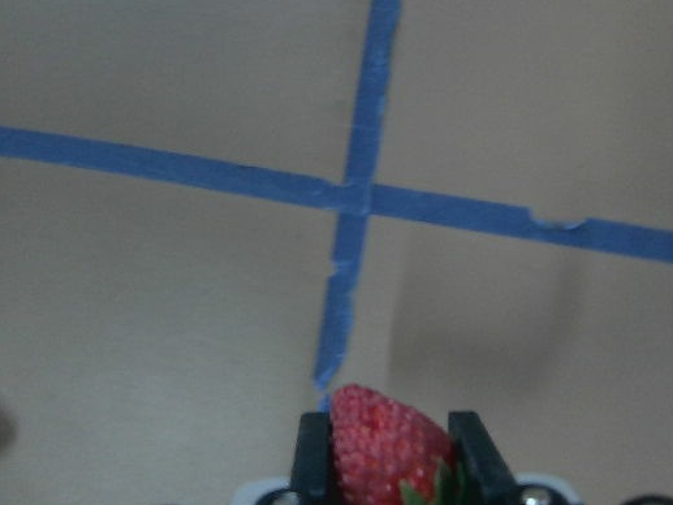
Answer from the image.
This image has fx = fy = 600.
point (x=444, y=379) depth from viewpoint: 19.2 cm.
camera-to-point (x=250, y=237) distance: 19.6 cm.
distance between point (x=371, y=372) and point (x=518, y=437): 5.0 cm.
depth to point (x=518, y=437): 19.0 cm.
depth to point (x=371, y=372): 19.4 cm.
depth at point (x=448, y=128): 18.7 cm.
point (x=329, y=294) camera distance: 19.4 cm.
